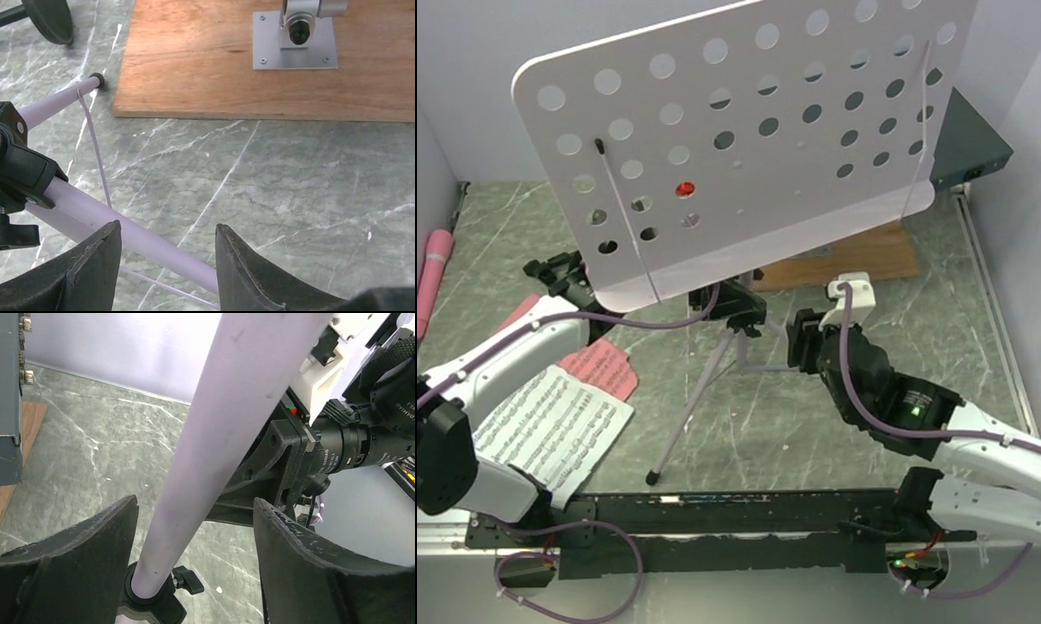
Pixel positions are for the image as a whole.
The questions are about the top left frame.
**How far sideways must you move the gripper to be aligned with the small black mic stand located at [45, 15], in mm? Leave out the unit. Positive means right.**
-165

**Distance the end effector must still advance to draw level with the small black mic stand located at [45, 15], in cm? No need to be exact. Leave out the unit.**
37

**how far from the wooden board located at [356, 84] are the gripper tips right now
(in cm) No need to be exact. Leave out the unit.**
36

